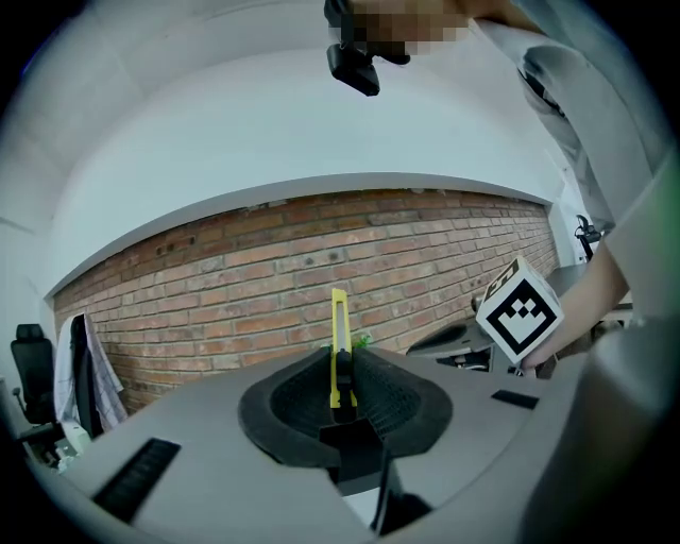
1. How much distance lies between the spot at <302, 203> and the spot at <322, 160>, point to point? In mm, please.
Approximately 183 mm.
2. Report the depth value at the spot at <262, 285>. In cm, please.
Approximately 51.9 cm.
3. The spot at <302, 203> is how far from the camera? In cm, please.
Depth: 58.4 cm.
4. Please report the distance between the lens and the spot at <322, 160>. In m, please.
It's roughly 0.453 m from the lens.
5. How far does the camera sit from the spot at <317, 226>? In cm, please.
It's 57.7 cm away.
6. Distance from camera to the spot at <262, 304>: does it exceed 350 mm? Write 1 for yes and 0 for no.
1
